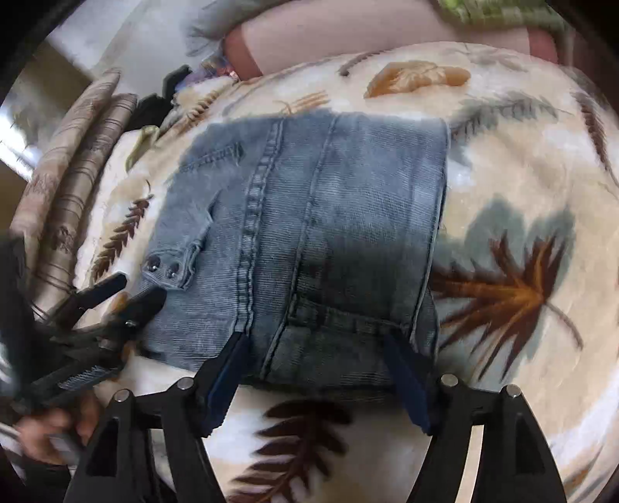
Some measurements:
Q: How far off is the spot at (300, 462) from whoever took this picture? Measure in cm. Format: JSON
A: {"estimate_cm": 11.5}
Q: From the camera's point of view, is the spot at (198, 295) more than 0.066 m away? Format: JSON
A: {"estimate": true}
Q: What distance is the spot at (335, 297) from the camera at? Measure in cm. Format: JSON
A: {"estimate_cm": 13.9}
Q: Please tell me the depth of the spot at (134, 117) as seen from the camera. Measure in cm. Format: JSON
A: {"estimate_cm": 44.8}
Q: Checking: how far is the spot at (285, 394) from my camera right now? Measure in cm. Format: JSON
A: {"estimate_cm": 14.0}
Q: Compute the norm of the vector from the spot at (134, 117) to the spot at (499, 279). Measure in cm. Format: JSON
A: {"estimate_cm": 86.9}
